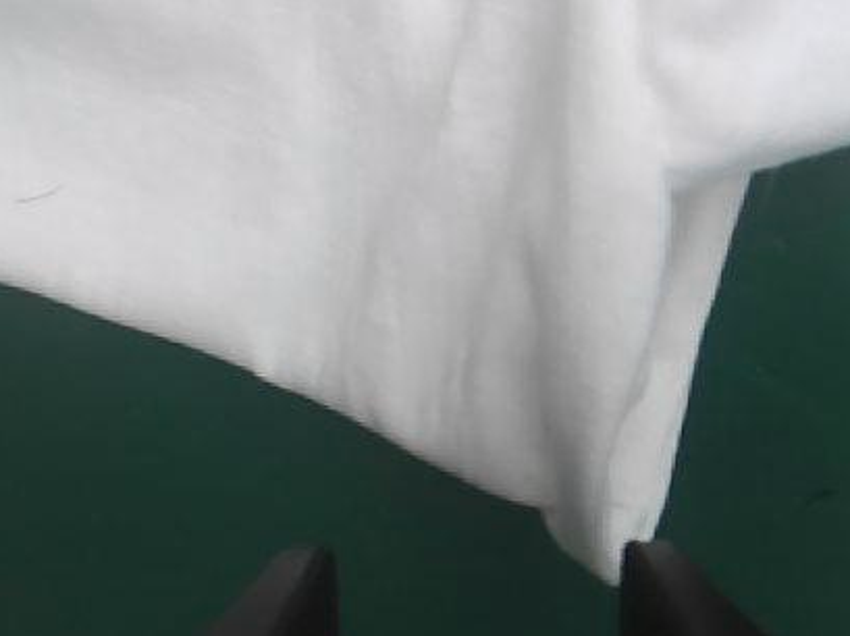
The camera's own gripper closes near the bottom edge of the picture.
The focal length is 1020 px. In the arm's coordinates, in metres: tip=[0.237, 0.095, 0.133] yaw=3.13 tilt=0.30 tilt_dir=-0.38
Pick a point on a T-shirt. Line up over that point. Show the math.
T-shirt: at (314, 107)
Where the gripper would land: (532, 502)
Offset right in the picture ~ -0.039 m
Offset up in the picture ~ 0.058 m
Picture right, in the arm's axes = (cos(yaw), sin(yaw)) = (cos(3.13), sin(3.13)) = (-1.000, 0.012)
Picture up, in the arm's axes = (-sin(yaw), cos(yaw)) = (-0.012, -1.000)
Move = offset right * picture right + offset up * picture up = -0.039 * (-1.000, 0.012) + 0.058 * (-0.012, -1.000) = (0.038, -0.058) m
Goal = tip + move = (0.237, 0.095) + (0.038, -0.058) = (0.275, 0.037) m
Length of the move = sqrt(0.038**2 + (-0.058)**2) = 0.069 m
Lined up before the move (within 0.02 m)? 0.069 >= 0.02, so no
